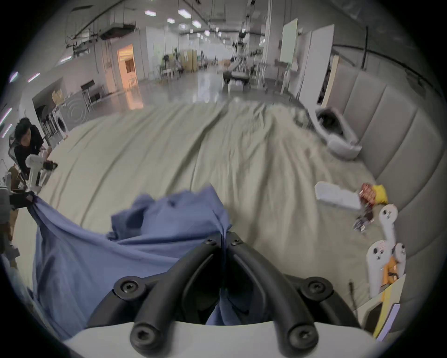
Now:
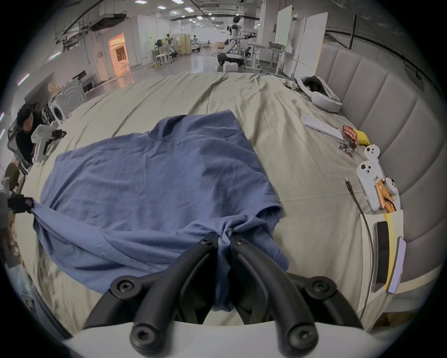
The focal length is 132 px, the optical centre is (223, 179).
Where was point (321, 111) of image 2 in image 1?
[338, 161]
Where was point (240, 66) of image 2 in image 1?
[245, 85]
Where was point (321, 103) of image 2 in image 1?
[338, 150]
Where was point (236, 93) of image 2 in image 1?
[235, 144]
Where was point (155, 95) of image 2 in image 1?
[138, 141]
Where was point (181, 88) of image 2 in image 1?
[169, 131]
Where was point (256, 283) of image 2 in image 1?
on the gripper
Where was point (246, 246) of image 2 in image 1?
on the gripper
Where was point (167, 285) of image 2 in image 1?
on the gripper
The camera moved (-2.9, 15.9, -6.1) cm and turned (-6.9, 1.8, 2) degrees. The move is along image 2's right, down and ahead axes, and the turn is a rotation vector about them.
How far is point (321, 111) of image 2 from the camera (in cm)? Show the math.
In image 1: (338, 161)
Lens distortion: too large to triangulate
Estimated depth ≈ 37.8 cm
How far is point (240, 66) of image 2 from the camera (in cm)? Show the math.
In image 1: (245, 85)
Lens distortion: too large to triangulate
Estimated depth ≈ 245.0 cm
